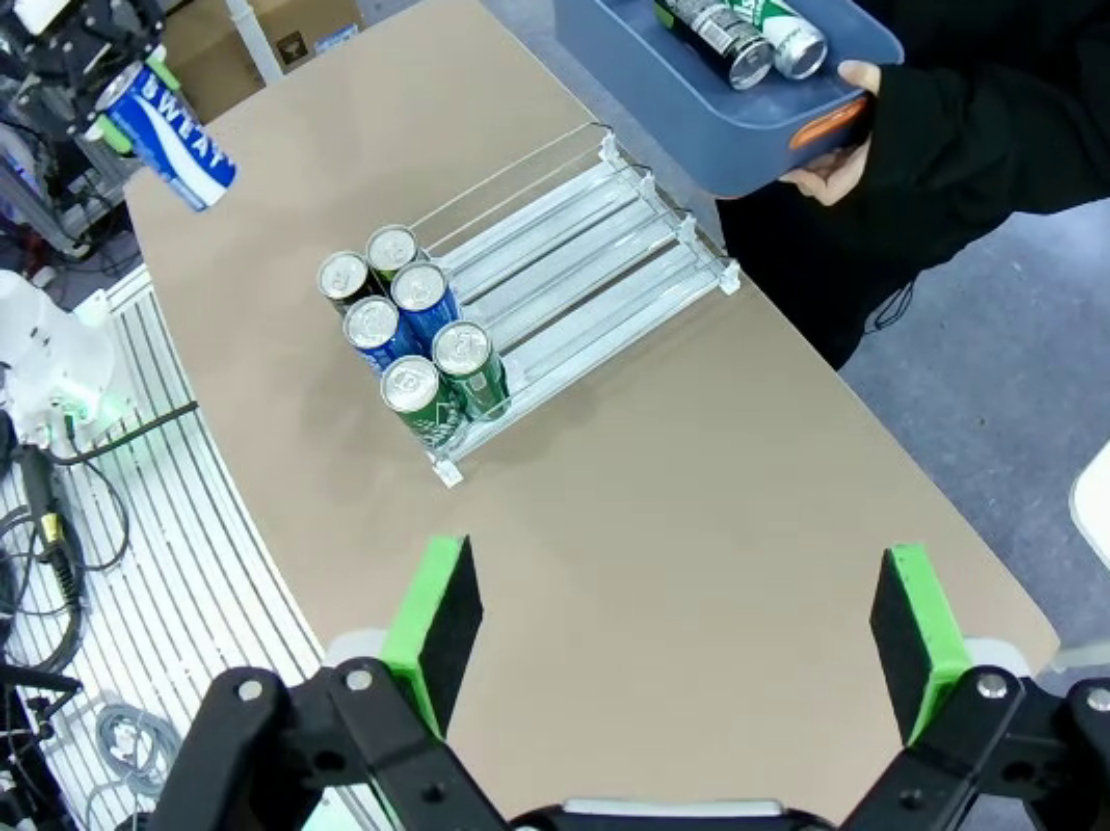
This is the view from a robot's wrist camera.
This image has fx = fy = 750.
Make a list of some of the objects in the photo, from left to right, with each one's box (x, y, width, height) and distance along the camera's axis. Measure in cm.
white wire rack: [6, 268, 383, 563]; 77.7 cm
black soda can: [316, 251, 62, 63]; 67.0 cm
green soda can: [380, 357, 86, 96]; 61.1 cm
white wire rack: [412, 125, 328, 361]; 82.7 cm
green soda can: [432, 322, 79, 100]; 62.6 cm

